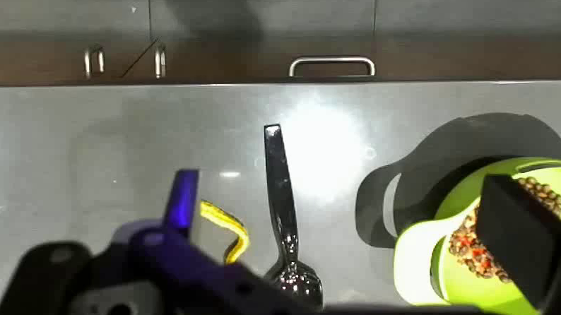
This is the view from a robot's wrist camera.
| distance camera to point 554,189 (inches) | 21.6 |
| nearer the camera, point 285,105 or point 158,54 | point 285,105 |
| distance camera to point 404,86 (inches) | 20.2 |
| lens-to-point 219,48 distance (inches) | 54.0 |
| estimated depth of point 311,87 (inches) | 19.7 |
